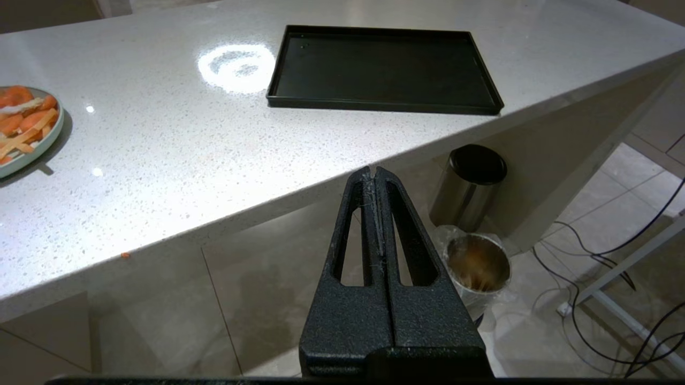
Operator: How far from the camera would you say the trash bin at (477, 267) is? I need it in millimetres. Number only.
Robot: 1127
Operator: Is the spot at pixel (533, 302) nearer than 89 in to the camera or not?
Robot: yes
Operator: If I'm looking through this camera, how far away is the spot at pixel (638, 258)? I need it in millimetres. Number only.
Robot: 920
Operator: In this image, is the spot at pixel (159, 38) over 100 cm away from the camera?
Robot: no
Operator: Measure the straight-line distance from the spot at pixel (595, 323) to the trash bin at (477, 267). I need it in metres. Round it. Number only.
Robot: 0.49
